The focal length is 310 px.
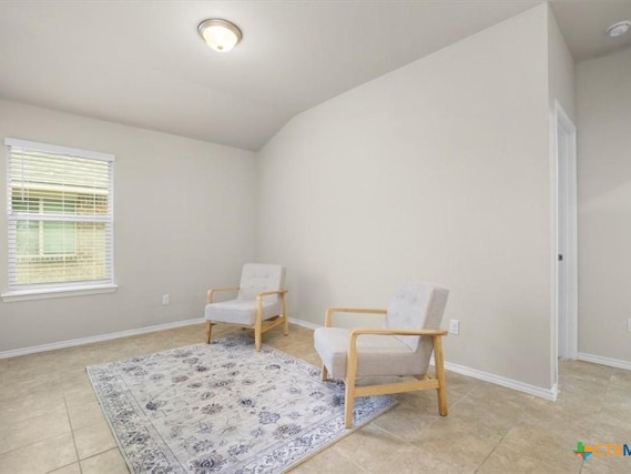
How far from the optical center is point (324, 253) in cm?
382

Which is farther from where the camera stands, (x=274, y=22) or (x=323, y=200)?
(x=323, y=200)

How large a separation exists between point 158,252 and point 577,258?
4485mm

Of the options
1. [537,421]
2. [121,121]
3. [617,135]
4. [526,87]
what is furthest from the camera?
[121,121]

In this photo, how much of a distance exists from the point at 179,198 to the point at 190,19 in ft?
7.32

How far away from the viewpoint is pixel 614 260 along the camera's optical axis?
2.74m

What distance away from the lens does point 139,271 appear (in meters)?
3.77

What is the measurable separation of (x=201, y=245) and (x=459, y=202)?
326 cm

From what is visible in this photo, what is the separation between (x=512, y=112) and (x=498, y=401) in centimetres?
208

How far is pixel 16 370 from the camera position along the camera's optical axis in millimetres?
2655

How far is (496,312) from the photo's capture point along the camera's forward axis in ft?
8.07

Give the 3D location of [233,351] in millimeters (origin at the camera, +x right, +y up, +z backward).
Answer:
(-821, -1140, -3133)

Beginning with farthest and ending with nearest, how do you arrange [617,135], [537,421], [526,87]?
1. [617,135]
2. [526,87]
3. [537,421]

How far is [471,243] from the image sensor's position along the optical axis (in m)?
2.58

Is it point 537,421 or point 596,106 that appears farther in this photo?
point 596,106

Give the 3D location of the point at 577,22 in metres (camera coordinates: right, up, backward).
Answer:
(1.98, 1.62, -2.40)

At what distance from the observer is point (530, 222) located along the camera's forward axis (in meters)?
2.29

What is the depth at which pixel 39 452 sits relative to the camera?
165cm

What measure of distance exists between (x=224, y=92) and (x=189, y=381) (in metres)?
2.92

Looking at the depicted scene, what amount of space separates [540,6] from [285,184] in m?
3.07

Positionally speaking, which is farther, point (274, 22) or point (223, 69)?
point (223, 69)

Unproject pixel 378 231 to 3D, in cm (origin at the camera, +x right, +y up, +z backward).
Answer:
(64, 6, -322)

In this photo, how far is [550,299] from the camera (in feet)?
7.25
